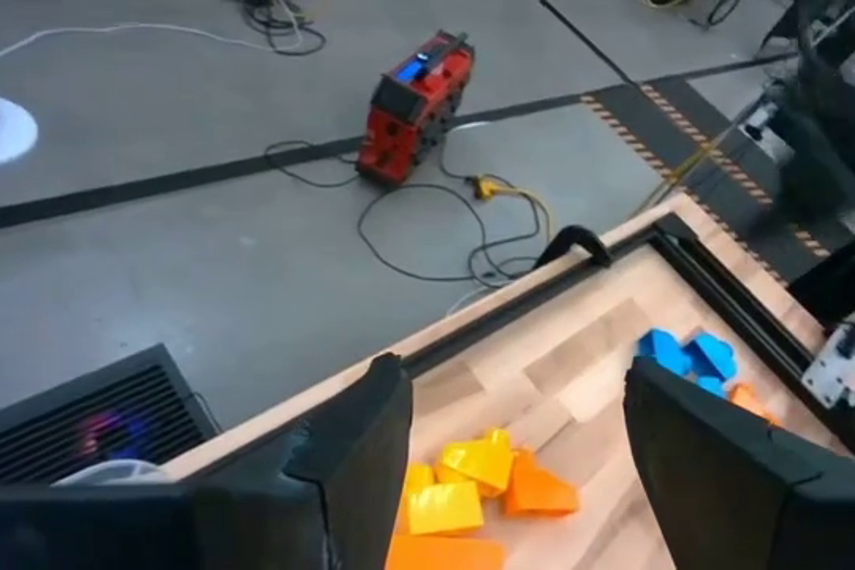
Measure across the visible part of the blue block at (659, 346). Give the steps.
Actual size ≈ 6.2 cm
Opposite edges: (642, 338), (688, 361)
Size in pixels = √((688 - 642)² + (361 - 338)²) = 51 px
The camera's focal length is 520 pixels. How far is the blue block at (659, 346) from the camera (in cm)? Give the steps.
Depth = focal length · actual size / size in pixels = 520 · 6.2 / 51 = 63.2 cm
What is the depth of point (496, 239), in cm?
189.1
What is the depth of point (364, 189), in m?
1.81
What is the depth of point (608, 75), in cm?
299.5
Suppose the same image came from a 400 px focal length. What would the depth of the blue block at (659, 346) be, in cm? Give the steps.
Depth = focal length · actual size / size in pixels = 400 · 6.2 / 51 = 48.6 cm
